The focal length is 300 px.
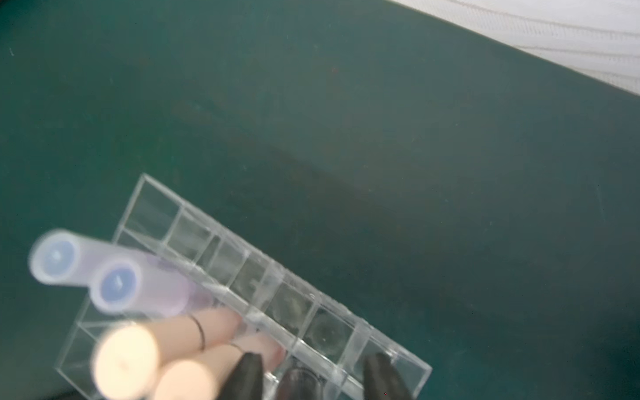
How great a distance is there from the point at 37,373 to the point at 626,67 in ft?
1.509

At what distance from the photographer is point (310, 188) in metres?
0.213

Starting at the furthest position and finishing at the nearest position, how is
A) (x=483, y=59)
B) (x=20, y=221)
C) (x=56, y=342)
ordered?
(x=483, y=59), (x=20, y=221), (x=56, y=342)

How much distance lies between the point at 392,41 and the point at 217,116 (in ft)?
0.518

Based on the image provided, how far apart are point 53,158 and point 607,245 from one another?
39.7 centimetres

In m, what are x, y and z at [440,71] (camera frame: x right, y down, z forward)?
(0.098, -0.097, 0.247)

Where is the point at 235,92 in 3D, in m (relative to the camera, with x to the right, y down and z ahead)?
(-0.069, -0.082, 0.238)

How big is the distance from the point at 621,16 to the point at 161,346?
33.5cm

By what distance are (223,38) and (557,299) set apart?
1.003 feet

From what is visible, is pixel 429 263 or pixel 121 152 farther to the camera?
pixel 121 152

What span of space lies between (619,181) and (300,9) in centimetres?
27.6

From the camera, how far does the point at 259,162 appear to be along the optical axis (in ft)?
0.717

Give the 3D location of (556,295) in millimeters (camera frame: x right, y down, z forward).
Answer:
(148, 57, 193)

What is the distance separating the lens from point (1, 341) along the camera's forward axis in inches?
7.00

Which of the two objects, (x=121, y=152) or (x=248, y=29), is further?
(x=248, y=29)

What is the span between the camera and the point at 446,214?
209mm

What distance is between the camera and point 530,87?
0.795ft

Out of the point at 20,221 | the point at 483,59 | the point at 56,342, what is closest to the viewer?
the point at 56,342

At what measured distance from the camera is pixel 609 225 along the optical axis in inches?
8.17

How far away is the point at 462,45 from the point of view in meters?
0.256

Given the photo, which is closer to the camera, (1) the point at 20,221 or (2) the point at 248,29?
(1) the point at 20,221

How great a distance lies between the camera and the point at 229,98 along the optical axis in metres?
0.236

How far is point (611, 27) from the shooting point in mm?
229
